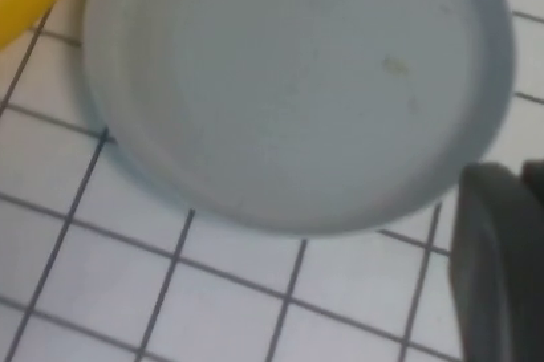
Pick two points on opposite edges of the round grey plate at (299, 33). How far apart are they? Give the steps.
Actual size: about 17.9 cm
Edges: (85, 46), (512, 46)
Size in the image = 512 - 85 = 427 px
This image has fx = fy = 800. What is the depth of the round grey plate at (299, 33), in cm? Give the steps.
Depth = focal length * actual size / size in the image = 800 * 17.9 / 427 = 33.5 cm
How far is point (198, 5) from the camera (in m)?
0.358
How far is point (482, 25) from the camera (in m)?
0.346
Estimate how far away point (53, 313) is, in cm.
31.2
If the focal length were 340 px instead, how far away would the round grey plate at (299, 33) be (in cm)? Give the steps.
Depth = focal length * actual size / size in the image = 340 * 17.9 / 427 = 14.3 cm
